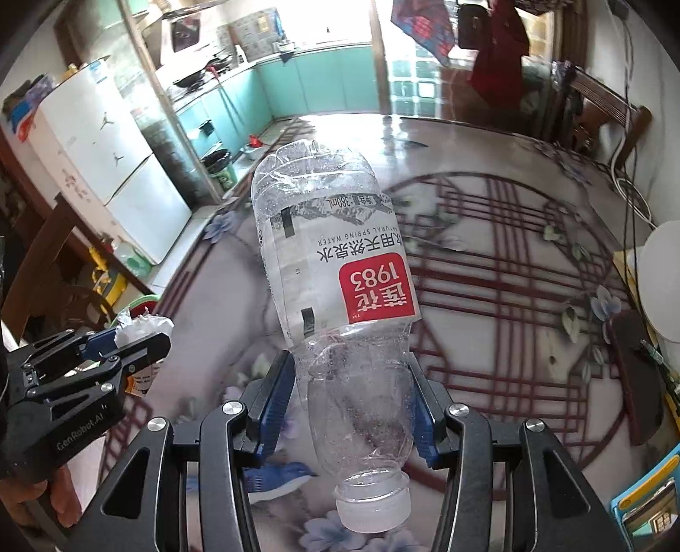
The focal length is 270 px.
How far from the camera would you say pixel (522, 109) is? ~69.9 cm.
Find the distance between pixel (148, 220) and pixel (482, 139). ~180.0 cm.
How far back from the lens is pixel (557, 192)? ~32.2 cm.
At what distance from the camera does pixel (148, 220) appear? ~138.1 cm.
